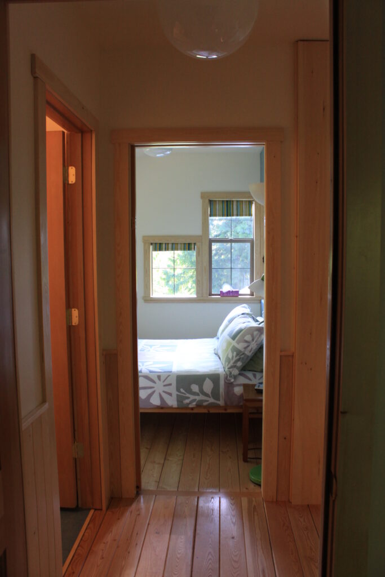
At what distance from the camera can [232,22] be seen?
150 cm

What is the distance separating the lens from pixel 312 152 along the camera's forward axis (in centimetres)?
245

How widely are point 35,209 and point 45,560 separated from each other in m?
1.42

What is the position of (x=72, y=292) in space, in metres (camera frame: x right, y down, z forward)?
(-0.71, 0.02, 2.42)

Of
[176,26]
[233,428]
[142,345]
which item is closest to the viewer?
[176,26]

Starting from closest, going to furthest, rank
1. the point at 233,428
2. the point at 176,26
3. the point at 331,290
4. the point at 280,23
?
1. the point at 331,290
2. the point at 176,26
3. the point at 280,23
4. the point at 233,428

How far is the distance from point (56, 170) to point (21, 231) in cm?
96

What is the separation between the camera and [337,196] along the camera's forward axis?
816 millimetres

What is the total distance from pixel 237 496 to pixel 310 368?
980 mm

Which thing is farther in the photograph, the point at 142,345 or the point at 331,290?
the point at 142,345

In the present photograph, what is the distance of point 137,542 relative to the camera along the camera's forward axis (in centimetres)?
223

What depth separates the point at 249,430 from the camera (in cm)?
363

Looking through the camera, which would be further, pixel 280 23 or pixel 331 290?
pixel 280 23

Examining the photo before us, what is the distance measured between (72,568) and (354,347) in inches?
78.4

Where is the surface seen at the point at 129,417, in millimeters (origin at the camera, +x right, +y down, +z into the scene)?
(-399, 822, 2623)

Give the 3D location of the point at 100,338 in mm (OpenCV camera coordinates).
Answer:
(-557, 306, 2490)

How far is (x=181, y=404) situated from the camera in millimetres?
3416

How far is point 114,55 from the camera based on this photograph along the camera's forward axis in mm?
2498

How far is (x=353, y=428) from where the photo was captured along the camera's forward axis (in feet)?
2.70

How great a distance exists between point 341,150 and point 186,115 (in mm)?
1896

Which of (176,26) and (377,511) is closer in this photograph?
(377,511)

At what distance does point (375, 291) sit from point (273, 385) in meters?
1.87

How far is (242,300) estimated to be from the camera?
5.69 meters
